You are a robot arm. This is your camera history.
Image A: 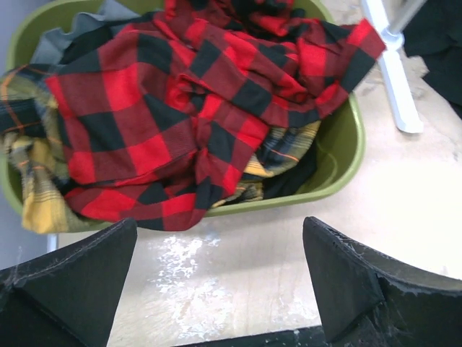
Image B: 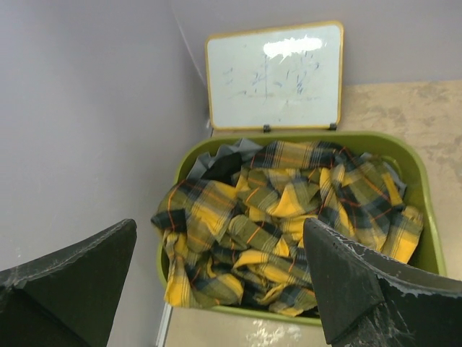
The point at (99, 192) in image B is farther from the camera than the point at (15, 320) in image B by 34.5 centimeters.
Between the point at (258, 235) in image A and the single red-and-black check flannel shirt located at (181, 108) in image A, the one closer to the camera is the single red-and-black check flannel shirt located at (181, 108) in image A.
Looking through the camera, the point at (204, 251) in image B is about 43.0 centimeters away.
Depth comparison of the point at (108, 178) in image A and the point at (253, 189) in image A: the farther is the point at (253, 189) in image A.
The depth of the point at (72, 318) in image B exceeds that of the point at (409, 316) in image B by 2.8 centimeters.
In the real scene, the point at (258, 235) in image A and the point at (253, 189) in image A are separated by 13.7 centimeters, point to point.
